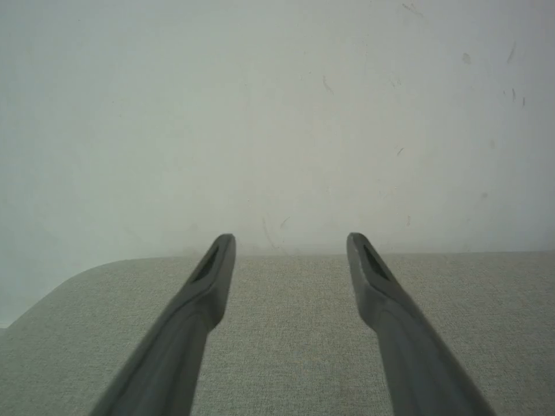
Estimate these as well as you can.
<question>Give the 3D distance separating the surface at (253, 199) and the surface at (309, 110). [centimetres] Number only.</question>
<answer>18.2</answer>
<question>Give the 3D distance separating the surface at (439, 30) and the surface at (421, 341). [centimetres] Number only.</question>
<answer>46.1</answer>
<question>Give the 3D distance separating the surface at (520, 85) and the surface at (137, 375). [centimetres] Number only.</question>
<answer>54.7</answer>
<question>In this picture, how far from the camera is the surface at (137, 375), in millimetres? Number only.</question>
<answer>58</answer>
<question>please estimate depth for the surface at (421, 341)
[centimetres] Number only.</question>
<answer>5.8</answer>
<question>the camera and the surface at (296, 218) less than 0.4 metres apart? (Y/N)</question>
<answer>N.</answer>
